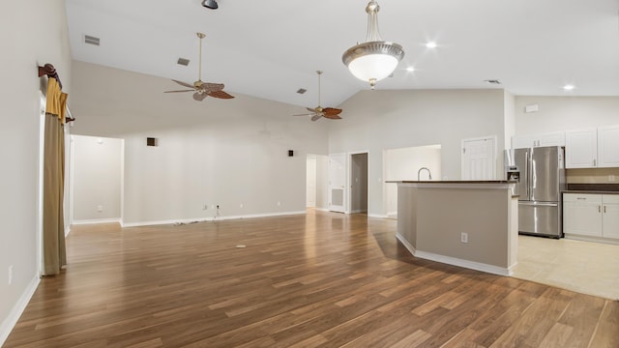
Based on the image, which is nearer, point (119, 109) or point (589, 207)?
point (589, 207)

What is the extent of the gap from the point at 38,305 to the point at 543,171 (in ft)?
25.7

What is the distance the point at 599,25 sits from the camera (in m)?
3.36

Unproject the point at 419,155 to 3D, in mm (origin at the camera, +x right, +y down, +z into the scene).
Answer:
(3756, -645, 10055)

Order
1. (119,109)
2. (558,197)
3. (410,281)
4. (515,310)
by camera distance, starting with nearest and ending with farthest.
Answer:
1. (515,310)
2. (410,281)
3. (558,197)
4. (119,109)

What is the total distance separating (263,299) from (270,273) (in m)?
0.77

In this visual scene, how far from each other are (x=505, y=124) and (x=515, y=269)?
12.7 feet

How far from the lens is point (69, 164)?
21.3 ft

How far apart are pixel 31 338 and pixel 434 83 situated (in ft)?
25.0

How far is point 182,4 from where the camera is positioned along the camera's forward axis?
14.8 ft

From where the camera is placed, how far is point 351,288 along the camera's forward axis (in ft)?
9.86

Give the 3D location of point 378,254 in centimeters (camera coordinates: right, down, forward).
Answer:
(102, 120, 435)

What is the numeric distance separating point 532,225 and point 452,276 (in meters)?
3.86

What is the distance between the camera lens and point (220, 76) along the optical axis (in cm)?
757

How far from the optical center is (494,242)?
347 centimetres

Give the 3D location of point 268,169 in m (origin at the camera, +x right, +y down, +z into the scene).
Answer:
(-1.29, -0.14, 9.23)

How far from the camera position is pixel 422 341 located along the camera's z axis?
200 cm

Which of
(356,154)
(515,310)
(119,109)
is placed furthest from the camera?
(356,154)

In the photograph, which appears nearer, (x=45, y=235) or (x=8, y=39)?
(x=8, y=39)

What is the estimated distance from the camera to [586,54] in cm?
407

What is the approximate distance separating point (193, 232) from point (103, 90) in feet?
12.6

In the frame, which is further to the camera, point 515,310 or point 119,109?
point 119,109

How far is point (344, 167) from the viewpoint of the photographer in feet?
33.0
